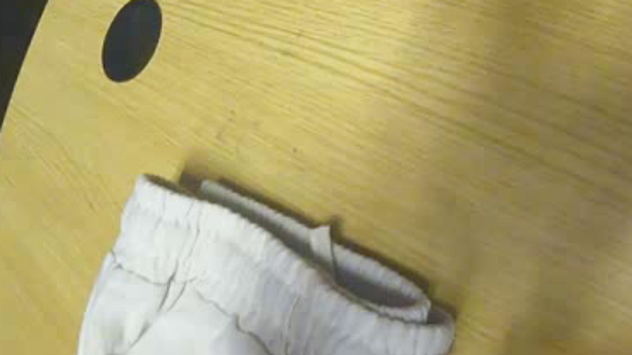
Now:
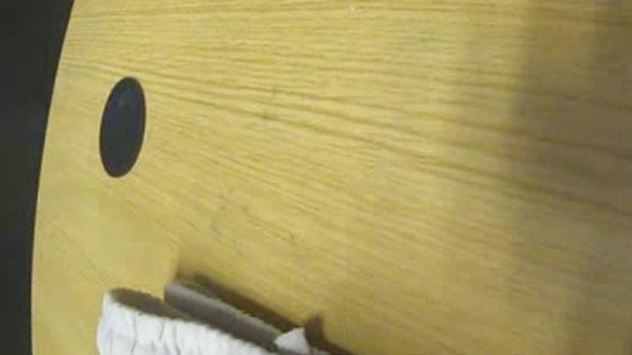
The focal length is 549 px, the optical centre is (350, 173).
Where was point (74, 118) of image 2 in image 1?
[76, 23]
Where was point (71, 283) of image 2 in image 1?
[42, 176]
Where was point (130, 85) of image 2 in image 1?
[146, 3]
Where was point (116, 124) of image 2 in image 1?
[124, 35]
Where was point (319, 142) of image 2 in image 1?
[331, 82]
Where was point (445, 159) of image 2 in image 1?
[433, 110]
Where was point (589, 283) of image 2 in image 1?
[523, 211]
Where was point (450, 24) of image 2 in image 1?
[457, 16]
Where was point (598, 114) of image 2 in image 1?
[551, 99]
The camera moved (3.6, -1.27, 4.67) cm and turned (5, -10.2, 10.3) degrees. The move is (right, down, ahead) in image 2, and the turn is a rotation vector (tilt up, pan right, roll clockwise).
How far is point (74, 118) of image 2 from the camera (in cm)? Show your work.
In image 1: (76, 23)
Lens distortion: too large to triangulate
Depth by eye ~ 32.1 cm
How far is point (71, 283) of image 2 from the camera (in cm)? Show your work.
In image 1: (42, 176)
Lens distortion: too large to triangulate
Depth by eye ~ 30.7 cm
